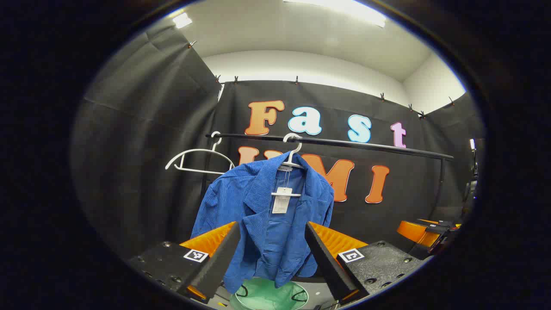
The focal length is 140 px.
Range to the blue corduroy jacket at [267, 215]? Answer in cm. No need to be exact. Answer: 31 cm
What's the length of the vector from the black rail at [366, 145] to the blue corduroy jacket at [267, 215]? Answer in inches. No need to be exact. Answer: 13 in
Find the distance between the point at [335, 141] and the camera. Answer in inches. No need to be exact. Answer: 13 in
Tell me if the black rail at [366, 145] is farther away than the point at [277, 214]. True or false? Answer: false
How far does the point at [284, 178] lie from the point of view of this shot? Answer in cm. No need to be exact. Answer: 38 cm
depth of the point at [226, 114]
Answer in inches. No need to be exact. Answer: 40 in
